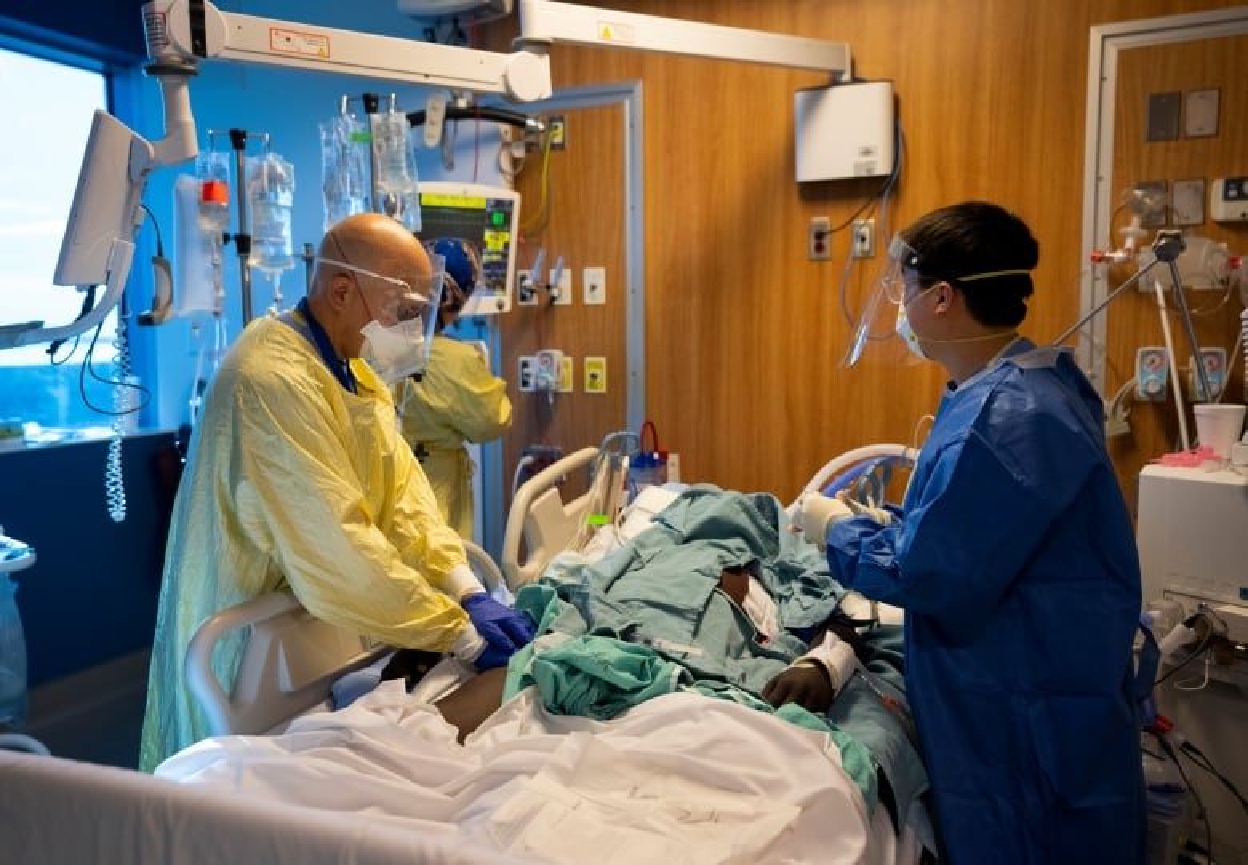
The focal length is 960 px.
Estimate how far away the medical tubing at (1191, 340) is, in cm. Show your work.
Edge pixels: (1171, 261), (1209, 403)
Real size ≈ 40.7 cm
Size in pixels = √((1209 - 1171)² + (403 - 261)²) = 147 px
Depth = focal length · real size / size in pixels = 960 · 40.7 / 147 = 265.8 cm
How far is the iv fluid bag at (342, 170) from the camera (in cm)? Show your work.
Edge pixels: (342, 111), (348, 216)
Real size ≈ 35.0 cm
Size in pixels = √((348 - 342)² + (216 - 111)²) = 105 px
Depth = focal length · real size / size in pixels = 960 · 35.0 / 105 = 320.0 cm
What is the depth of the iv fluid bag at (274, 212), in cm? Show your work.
Edge pixels: (270, 151), (274, 272)
Real size ≈ 38.4 cm
Size in pixels = √((274 - 270)² + (272 - 151)²) = 121 px
Depth = focal length · real size / size in pixels = 960 · 38.4 / 121 = 304.7 cm
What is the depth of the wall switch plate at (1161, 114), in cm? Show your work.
Edge pixels: (1163, 91), (1163, 141)
Real size ≈ 16.7 cm
Size in pixels = 141 - 91 = 50 px
Depth = focal length · real size / size in pixels = 960 · 16.7 / 50 = 320.6 cm
